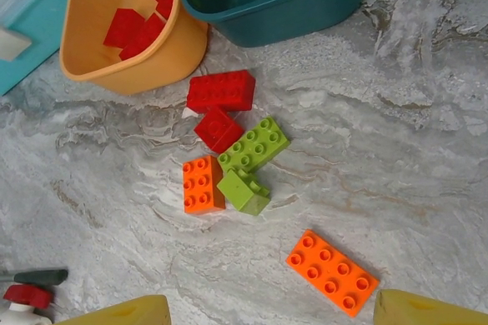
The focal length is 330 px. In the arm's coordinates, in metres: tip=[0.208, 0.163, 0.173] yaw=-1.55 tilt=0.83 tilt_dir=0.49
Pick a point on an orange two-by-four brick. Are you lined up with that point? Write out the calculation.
Orange two-by-four brick: pixel (332, 272)
Spot straight below the gripper: (367, 288)
Gap right in the picture ~ -0.025 m
Gap up in the picture ~ 0.011 m
Picture right, in the arm's axes = (cos(yaw), sin(yaw)) = (cos(-1.55), sin(-1.55)) = (0.021, -1.000)
Picture up, in the arm's axes = (-sin(yaw), cos(yaw)) = (1.000, 0.021)
Move = gap right * picture right + gap up * picture up = -0.025 * (0.021, -1.000) + 0.011 * (1.000, 0.021) = (0.010, 0.025) m
Target = tip + move = (0.208, 0.163) + (0.010, 0.025) = (0.218, 0.188) m
Length of the move = sqrt(0.010**2 + 0.025**2) = 0.027 m
Lined up (within 0.02 m)? 0.027 >= 0.02, so no
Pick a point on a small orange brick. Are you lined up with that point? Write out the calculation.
Small orange brick: pixel (203, 182)
Spot straight below the gripper: (367, 288)
Gap right in the picture ~ -0.131 m
Gap up in the picture ~ 0.090 m
Picture right, in the arm's axes = (cos(yaw), sin(yaw)) = (cos(-1.55), sin(-1.55)) = (0.021, -1.000)
Picture up, in the arm's axes = (-sin(yaw), cos(yaw)) = (1.000, 0.021)
Move = gap right * picture right + gap up * picture up = -0.131 * (0.021, -1.000) + 0.090 * (1.000, 0.021) = (0.087, 0.133) m
Target = tip + move = (0.208, 0.163) + (0.087, 0.133) = (0.295, 0.296) m
Length of the move = sqrt(0.087**2 + 0.133**2) = 0.159 m
Lined up (within 0.02 m)? 0.159 >= 0.02, so no
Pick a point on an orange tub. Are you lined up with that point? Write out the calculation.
Orange tub: pixel (108, 72)
Spot straight below the gripper: (367, 288)
Gap right in the picture ~ -0.209 m
Gap up in the picture ~ 0.198 m
Picture right, in the arm's axes = (cos(yaw), sin(yaw)) = (cos(-1.55), sin(-1.55)) = (0.021, -1.000)
Picture up, in the arm's axes = (-sin(yaw), cos(yaw)) = (1.000, 0.021)
Move = gap right * picture right + gap up * picture up = -0.209 * (0.021, -1.000) + 0.198 * (1.000, 0.021) = (0.194, 0.213) m
Target = tip + move = (0.208, 0.163) + (0.194, 0.213) = (0.402, 0.376) m
Length of the move = sqrt(0.194**2 + 0.213**2) = 0.288 m
Lined up (within 0.02 m)? 0.288 >= 0.02, so no
